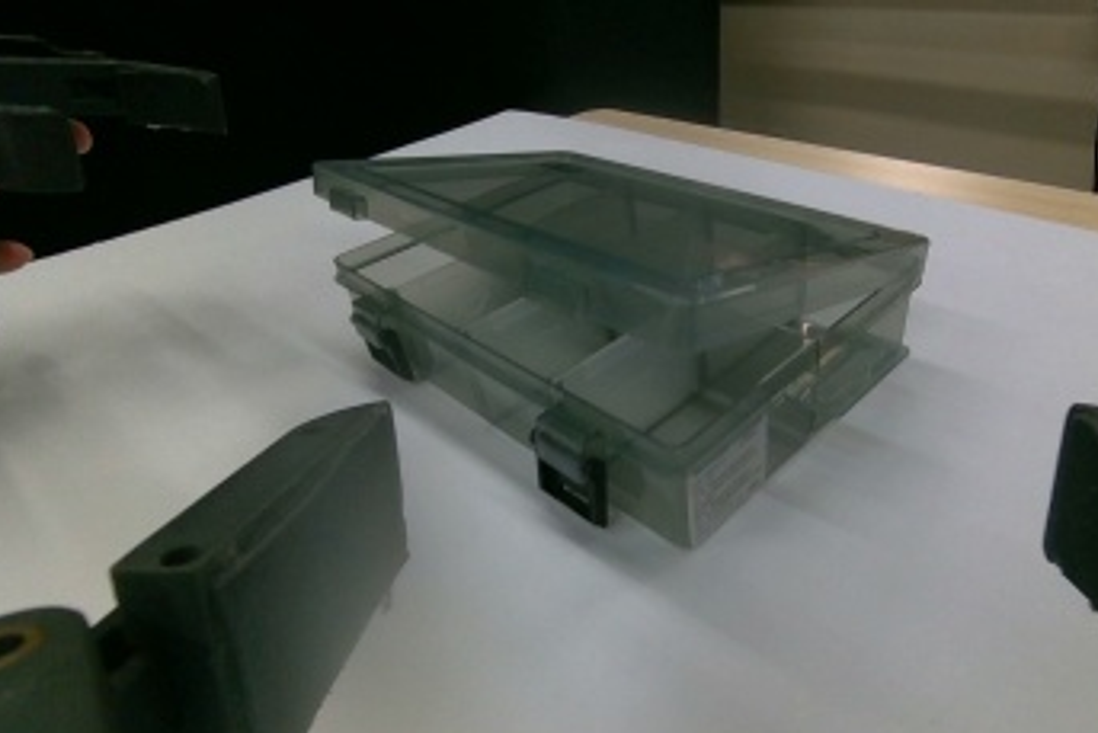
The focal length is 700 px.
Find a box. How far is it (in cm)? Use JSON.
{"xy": [622, 302], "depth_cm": 16.6}
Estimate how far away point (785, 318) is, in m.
0.186
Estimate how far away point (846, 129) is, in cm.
154.3
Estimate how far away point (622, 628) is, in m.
0.179
